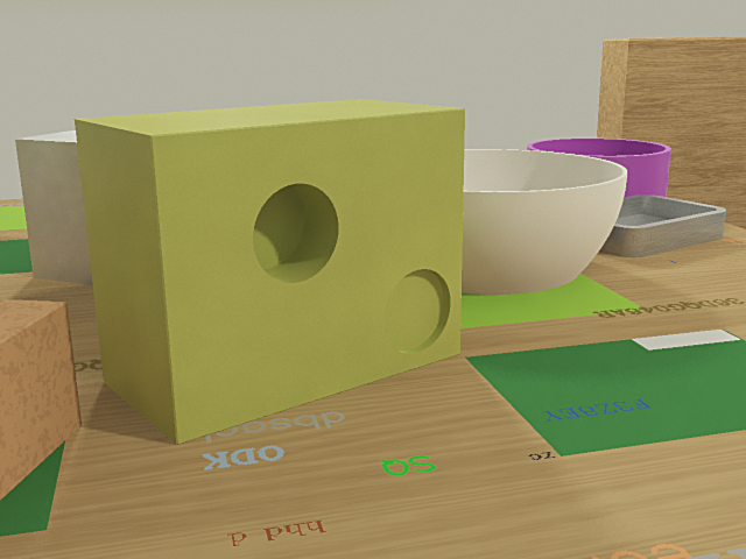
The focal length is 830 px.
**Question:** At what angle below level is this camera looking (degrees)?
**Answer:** roughly 17°

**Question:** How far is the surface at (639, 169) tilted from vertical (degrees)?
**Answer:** roughly 0°

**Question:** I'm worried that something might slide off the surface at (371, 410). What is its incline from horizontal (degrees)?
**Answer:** roughly 0°

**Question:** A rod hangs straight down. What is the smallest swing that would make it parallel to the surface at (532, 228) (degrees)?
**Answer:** roughly 13°

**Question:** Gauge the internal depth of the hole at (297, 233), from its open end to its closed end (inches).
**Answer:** roughly 0.8 inches

